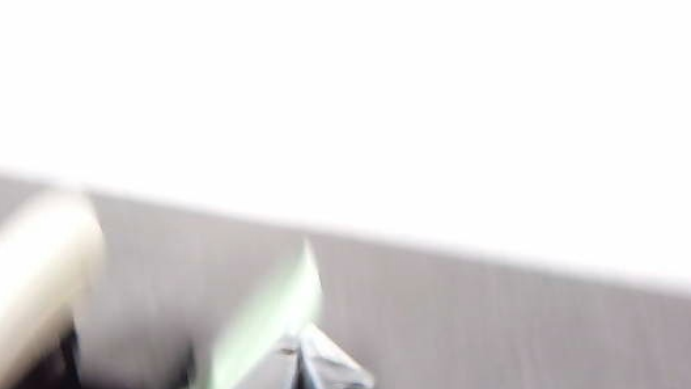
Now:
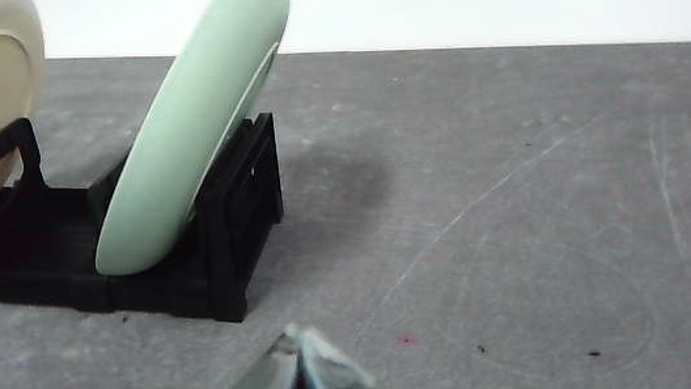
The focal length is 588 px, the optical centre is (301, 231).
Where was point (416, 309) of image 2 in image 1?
out of view
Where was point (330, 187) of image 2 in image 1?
out of view
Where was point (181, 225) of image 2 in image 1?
out of view
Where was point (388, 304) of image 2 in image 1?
out of view
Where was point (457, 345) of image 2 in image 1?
out of view
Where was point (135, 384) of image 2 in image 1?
out of view
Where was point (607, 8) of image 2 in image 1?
[596, 231]
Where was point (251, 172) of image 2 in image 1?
out of view
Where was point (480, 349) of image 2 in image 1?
out of view
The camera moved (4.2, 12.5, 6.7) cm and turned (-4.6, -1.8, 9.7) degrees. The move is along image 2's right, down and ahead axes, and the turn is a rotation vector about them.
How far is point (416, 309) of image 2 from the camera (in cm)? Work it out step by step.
In image 1: out of view, so can't triangulate
Estimated depth ≈ 32.8 cm
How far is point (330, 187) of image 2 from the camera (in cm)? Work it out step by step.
In image 1: out of view, so can't triangulate
Estimated depth ≈ 45.5 cm
